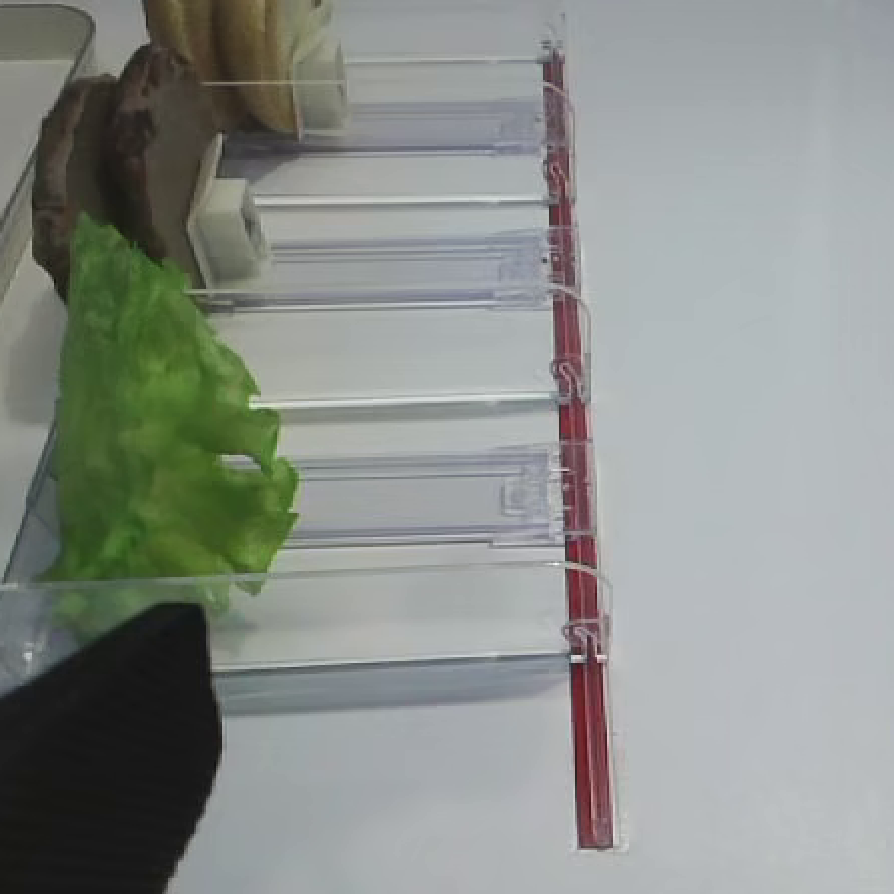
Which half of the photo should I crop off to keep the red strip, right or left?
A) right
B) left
B
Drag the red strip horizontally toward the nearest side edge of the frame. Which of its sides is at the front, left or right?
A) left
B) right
B
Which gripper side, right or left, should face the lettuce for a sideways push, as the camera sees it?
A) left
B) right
A
